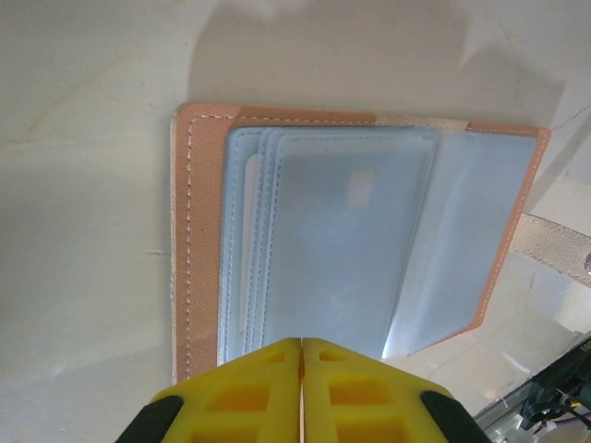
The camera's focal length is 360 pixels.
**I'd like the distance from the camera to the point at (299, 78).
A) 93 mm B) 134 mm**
A) 93 mm

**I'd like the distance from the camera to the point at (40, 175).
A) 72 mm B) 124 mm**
A) 72 mm

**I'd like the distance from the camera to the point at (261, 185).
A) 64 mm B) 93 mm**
B) 93 mm

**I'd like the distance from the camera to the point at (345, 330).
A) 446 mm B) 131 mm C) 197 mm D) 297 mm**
B) 131 mm

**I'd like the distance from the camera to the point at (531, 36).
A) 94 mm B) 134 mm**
B) 134 mm

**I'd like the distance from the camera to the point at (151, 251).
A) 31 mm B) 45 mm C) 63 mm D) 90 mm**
D) 90 mm

